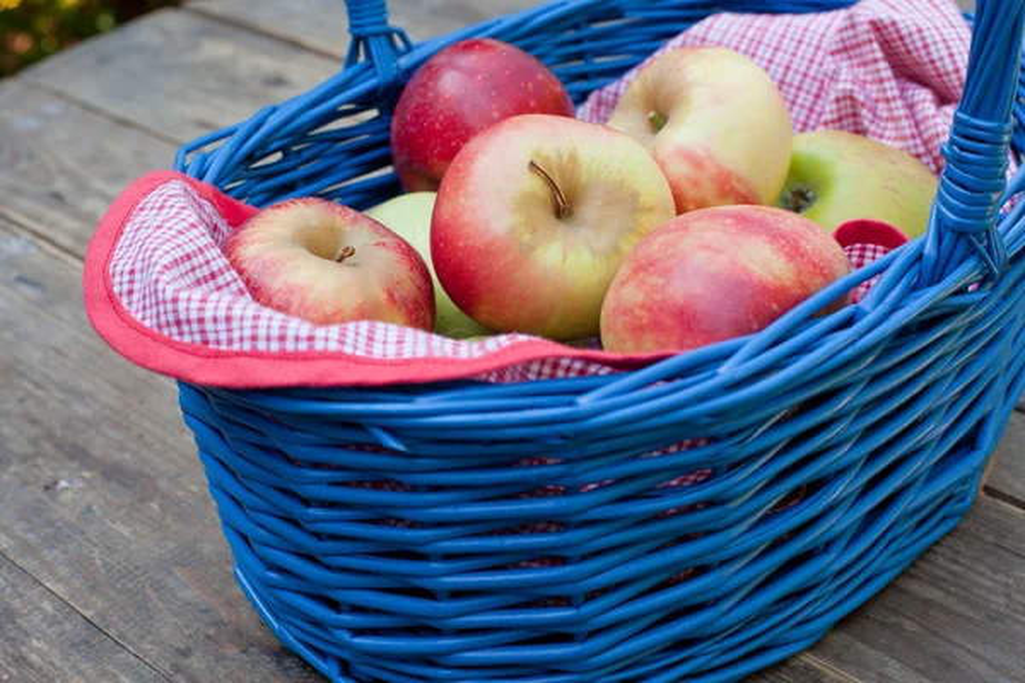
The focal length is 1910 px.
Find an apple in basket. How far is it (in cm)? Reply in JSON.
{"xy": [716, 279], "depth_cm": 59.4}
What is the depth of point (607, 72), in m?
0.82
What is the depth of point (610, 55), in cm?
82.1
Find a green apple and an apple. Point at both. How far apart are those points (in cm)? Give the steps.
Green apple: pixel (858, 183), depth ≈ 71.3 cm
Apple: pixel (544, 222), depth ≈ 63.5 cm
Offset in the image plane ≈ 12.0 cm
Depth offset = 71.3 - 63.5 = 7.8 cm
Total distance = sqrt(offset in the image plane^2 + depth offset^2) = sqrt(12.0^2 + 7.8^2) = 14.3 cm
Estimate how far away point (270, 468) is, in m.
0.59
